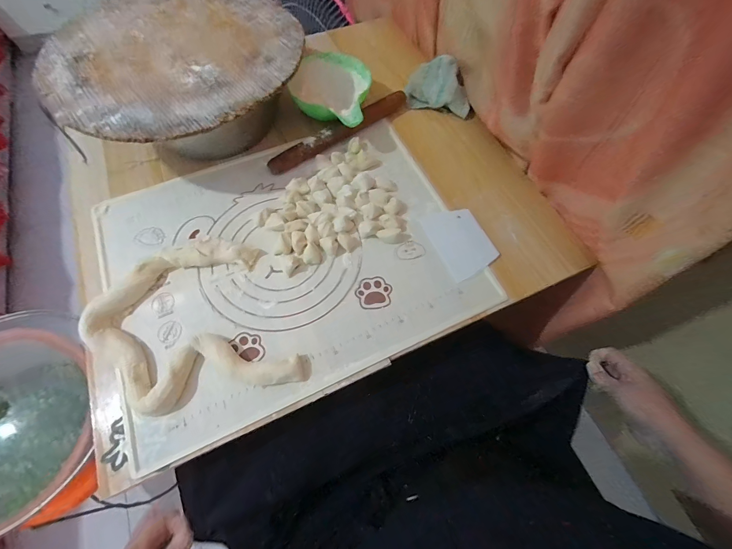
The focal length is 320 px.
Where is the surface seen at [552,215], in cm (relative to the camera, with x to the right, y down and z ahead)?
(30.0, -9.4, 50.9)

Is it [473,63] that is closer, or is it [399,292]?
[399,292]

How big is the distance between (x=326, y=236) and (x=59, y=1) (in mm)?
1840

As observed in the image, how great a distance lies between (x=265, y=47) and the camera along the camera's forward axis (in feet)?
1.521

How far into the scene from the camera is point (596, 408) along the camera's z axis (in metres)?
0.411

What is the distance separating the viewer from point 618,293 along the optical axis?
42.3 cm

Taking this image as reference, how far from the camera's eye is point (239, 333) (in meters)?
0.416

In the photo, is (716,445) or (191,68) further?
(716,445)

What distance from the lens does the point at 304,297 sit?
435 mm

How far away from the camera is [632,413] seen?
38.1 cm

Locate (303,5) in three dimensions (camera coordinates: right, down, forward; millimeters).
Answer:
(-160, -686, 807)

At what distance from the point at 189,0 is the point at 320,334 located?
1.893ft

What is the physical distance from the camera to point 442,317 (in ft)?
1.409

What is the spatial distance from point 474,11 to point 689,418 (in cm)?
83.4

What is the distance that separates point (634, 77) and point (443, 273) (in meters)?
0.302

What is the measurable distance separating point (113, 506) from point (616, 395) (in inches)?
40.77

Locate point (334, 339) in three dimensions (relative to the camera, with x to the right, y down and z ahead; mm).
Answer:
(-41, 84, 411)

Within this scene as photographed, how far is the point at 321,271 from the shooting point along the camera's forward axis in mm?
453

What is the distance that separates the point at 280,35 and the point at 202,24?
0.407ft

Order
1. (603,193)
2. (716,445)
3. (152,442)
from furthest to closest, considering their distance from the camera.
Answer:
(716,445) > (603,193) > (152,442)

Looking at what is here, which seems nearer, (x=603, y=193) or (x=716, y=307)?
(x=603, y=193)

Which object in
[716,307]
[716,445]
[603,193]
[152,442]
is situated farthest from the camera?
[716,445]

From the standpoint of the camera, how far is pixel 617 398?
0.398 metres
